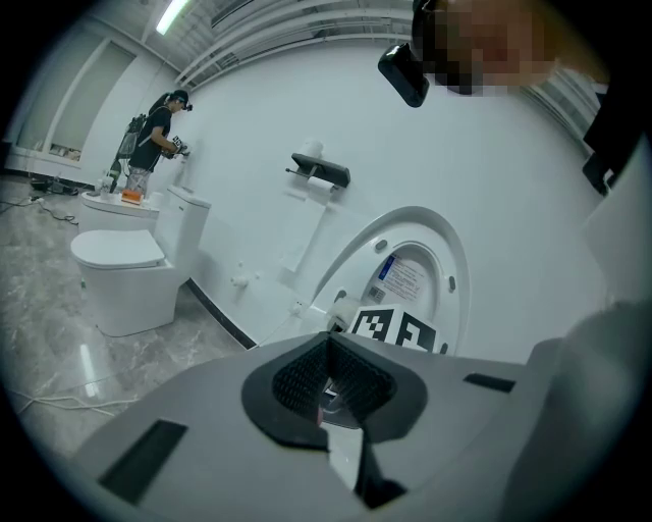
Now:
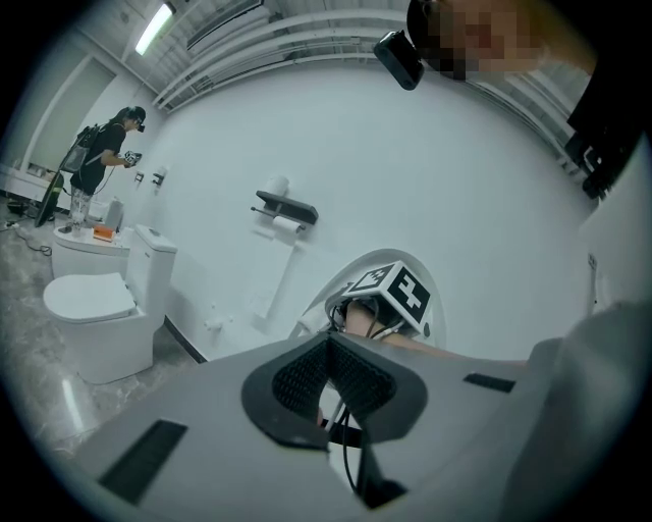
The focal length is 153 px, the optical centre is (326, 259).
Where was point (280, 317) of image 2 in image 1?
[307, 274]
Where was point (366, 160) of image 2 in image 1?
[397, 132]
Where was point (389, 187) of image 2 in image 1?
[419, 157]
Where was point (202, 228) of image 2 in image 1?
[233, 192]
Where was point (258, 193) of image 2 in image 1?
[293, 155]
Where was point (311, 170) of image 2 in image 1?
[344, 138]
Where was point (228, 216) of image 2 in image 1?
[260, 180]
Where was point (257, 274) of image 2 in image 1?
[287, 233]
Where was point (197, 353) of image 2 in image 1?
[218, 311]
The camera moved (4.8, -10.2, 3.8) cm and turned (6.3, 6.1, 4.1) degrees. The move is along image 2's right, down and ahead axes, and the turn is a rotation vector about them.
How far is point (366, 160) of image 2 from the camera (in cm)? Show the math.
In image 1: (397, 132)
Lens distortion: too large to triangulate
Depth: about 63.0 cm
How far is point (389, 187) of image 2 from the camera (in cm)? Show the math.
In image 1: (419, 157)
Lens distortion: too large to triangulate
Depth: about 59.9 cm
